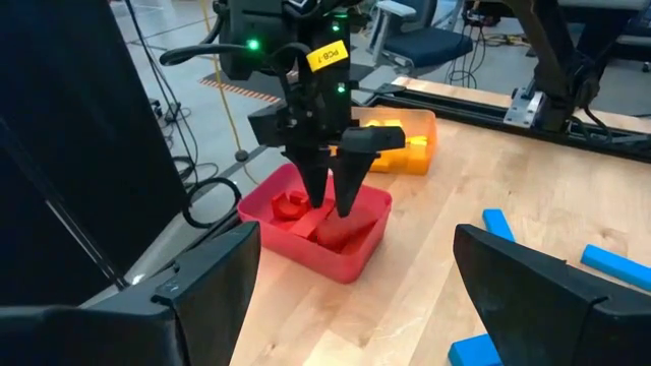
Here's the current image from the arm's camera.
1. Hey, is the red block at x=338, y=229 within 600 millimeters of your fingertips right now? True or false?
True.
